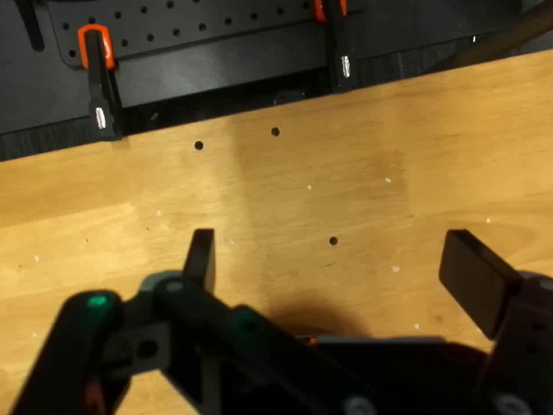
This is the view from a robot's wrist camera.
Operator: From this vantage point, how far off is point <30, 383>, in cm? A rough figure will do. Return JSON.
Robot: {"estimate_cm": 8}
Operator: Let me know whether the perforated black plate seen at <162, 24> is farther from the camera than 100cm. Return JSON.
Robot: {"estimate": false}
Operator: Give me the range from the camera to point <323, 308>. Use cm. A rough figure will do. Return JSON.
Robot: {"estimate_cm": 47}
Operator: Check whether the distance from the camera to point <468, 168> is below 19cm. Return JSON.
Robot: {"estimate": false}
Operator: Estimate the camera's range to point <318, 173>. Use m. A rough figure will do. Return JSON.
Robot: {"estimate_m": 0.45}
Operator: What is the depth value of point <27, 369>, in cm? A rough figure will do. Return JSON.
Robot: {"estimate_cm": 46}
